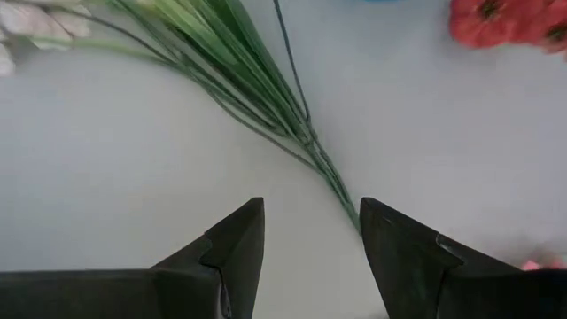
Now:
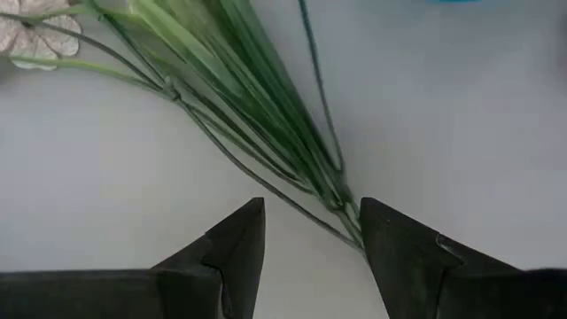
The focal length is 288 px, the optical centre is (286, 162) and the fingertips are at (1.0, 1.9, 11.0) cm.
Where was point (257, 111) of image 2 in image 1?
[247, 73]
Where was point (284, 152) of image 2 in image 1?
[269, 107]
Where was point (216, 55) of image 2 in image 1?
[214, 33]
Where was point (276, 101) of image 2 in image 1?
[261, 64]
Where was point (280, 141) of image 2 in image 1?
[264, 95]
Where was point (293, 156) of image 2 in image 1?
[275, 109]
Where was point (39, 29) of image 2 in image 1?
[55, 15]
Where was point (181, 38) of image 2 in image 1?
[186, 21]
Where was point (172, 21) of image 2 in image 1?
[178, 7]
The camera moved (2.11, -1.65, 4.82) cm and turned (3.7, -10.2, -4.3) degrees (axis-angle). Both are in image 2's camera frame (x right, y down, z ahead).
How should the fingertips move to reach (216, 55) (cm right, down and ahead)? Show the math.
Match in image 1: (214, 33)
Lens distortion: small
Corrected for the turn = (214, 33) rotated by (-3.7, 10.2, 4.3) degrees = (276, 55)
Disparity in x = 276 − 216 = 60 px
Pixels from centre = 276 − 286 = -10 px
Depth = (focal length × move right − pixels from centre × move ahead) ÷ disparity = (288 × 2.11 − (-10) × 4.82) ÷ 60 = (607.68 − (-48.2)) ÷ 60 = 655.88 ÷ 60 = 10.9 cm
Right of the camera = (x − centre x) × depth ÷ focal length = (216 − 286) × 10.9 ÷ 288 = -2.6 cm
Down from the camera = (y − centre y) × depth ÷ focal length = (55 − 162) × 10.9 ÷ 288 = -4.0 cm
Offset = (right, down, depth) − fingertips = (-2.6, -4.0, 10.9) − (1.0, 1.9, 11.0) = (-3.6, -5.9, -0.1) cm
Would closing now pinch that exact spot? no
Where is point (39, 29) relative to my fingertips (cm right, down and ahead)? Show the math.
Match in image 1: (55, 15)
Lens distortion: small
Corrected for the turn = (55, 15) rotated by (-3.7, 10.2, 4.3) degrees = (143, 39)
Disparity in x = 143 − 39 = 104 px
Pixels from centre = 143 − 286 = -143 px
Depth = (focal length × move right − pixels from centre × move ahead) ÷ disparity = (288 × 2.11 − (-143) × 4.82) ÷ 104 = (607.68 − (-689.26)) ÷ 104 = 1296.94 ÷ 104 = 12.5 cm
Right of the camera ≈ -10.9 cm
Down from the camera ≈ -5.8 cm
Offset = (right, down, depth) − fingertips = (-10.9, -5.8, 12.5) − (1.0, 1.9, 11.0) = (-11.9, -7.7, 1.5) cm
Would closing now pinch that exact spot? no
